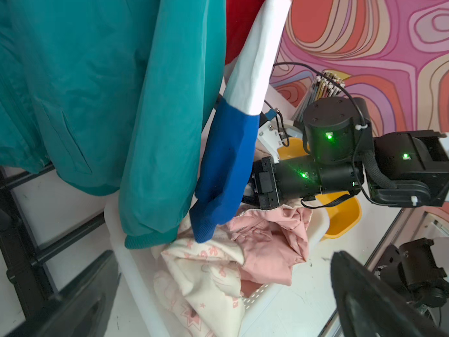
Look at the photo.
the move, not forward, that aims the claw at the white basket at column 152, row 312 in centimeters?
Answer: 8.7 cm left, 21.8 cm down
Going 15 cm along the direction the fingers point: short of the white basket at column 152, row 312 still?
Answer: no
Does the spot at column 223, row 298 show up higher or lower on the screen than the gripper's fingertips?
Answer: lower
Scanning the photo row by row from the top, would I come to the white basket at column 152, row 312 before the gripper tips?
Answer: no
